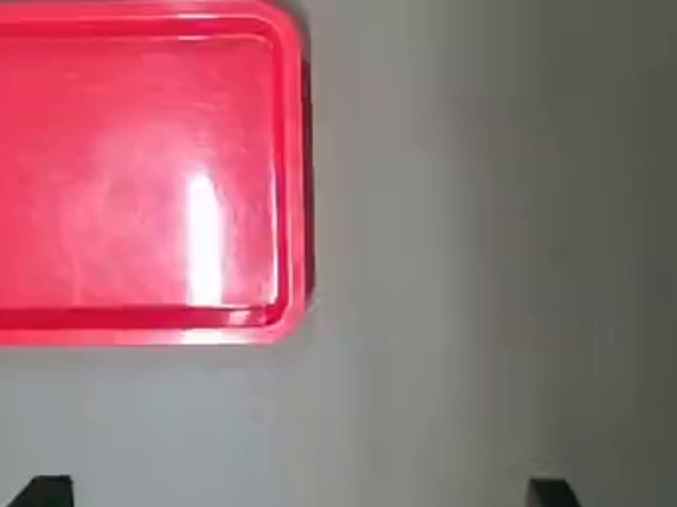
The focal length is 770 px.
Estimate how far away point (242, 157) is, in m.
0.614
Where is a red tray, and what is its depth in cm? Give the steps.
Location: (92, 175)
Edge pixels: (82, 3), (88, 344)
Size in the image = √((88 - 82)² + (344 - 3)²) = 341 px
True size ≈ 26.3 cm
Distance = focal length × true size / size in the image = 770 × 26.3 / 341 = 59.4 cm
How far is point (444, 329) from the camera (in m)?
0.638
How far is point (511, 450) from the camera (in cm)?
65.5
